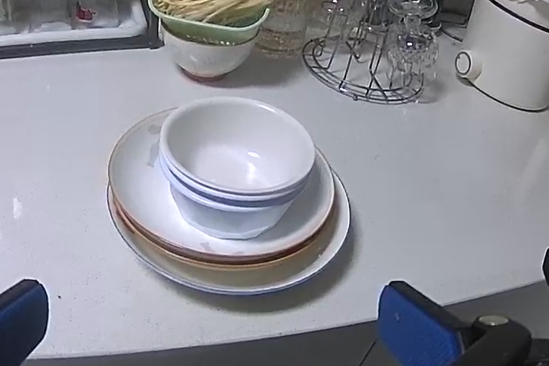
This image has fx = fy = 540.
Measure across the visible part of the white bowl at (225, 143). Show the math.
Actual span ≈ 12.2 cm
Opposite edges: (160, 137), (315, 154)
Apparent span = √((315 - 160)² + (154 - 137)²) = 156 px
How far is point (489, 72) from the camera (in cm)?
68.8
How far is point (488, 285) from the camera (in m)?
0.437
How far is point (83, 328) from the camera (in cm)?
37.1
